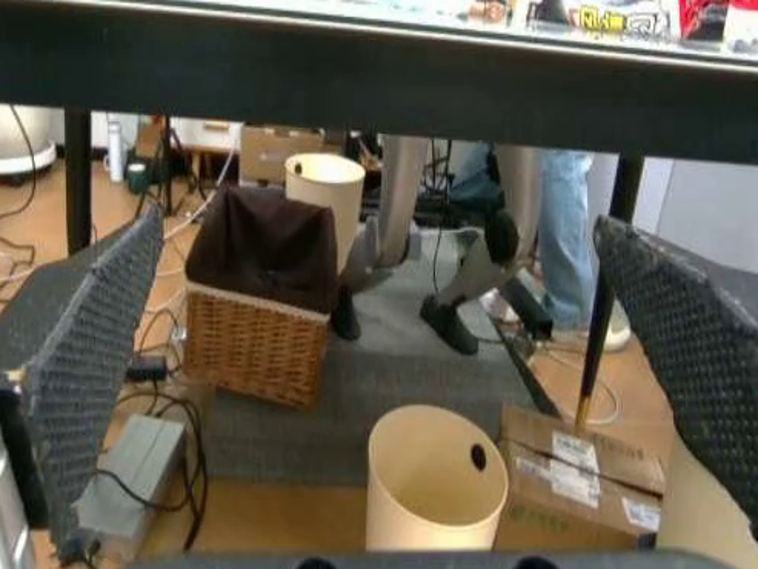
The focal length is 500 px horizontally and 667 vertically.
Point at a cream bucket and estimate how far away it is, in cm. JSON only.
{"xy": [435, 479], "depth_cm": 91.9}
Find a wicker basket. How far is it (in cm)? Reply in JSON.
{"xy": [255, 334], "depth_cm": 107.2}
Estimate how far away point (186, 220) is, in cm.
217.1
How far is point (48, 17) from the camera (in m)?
0.24
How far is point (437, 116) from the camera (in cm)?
27.4
